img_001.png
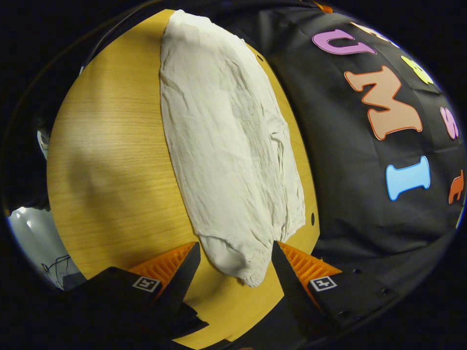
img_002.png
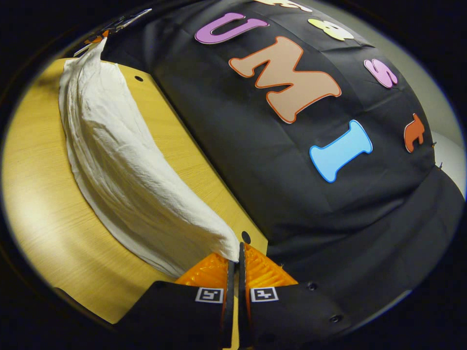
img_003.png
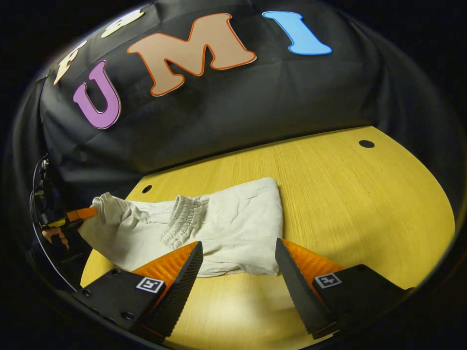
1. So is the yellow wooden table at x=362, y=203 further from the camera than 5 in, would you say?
Yep.
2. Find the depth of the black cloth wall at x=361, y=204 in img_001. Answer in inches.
20.0 in.
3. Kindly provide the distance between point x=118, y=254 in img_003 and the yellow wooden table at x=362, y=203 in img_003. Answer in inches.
24.7 in.
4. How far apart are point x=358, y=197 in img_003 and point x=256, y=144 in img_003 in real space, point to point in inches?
16.6 in.
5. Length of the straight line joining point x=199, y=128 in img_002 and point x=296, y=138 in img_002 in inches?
15.3 in.
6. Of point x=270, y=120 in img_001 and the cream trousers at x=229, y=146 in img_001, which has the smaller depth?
The cream trousers at x=229, y=146 in img_001.
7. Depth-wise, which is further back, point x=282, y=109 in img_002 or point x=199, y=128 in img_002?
Point x=199, y=128 in img_002.
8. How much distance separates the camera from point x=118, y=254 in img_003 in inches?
11.8 in.
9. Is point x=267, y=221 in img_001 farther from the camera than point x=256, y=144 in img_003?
Nope.
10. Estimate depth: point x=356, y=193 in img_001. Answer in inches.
20.6 in.
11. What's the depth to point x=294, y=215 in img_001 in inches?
12.8 in.
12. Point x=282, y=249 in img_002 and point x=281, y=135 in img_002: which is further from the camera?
Point x=282, y=249 in img_002.
